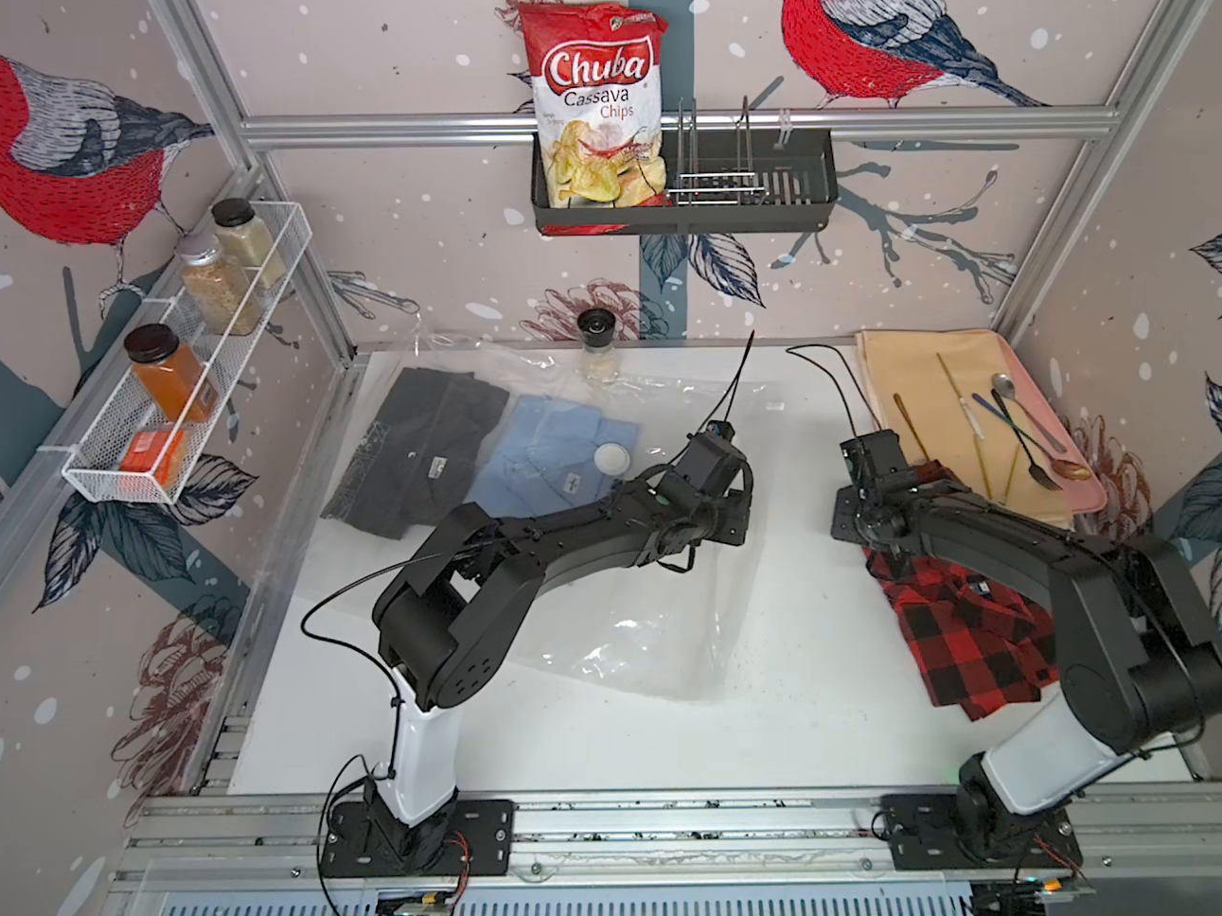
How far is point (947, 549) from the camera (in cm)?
64.9
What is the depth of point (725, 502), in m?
0.841
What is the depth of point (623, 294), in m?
1.226
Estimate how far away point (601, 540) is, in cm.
60.1
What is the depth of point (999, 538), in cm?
58.1
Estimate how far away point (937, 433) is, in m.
1.096
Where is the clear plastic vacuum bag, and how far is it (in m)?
(527, 431), 1.053 m
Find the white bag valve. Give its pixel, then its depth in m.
(609, 458), 1.043 m
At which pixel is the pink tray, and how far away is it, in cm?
(1070, 473), 103.5 cm
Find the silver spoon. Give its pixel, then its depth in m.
(1003, 386), 1.157 m
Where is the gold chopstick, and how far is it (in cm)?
(979, 435), 109.3 cm
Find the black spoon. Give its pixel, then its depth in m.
(1038, 476), 1.050 m
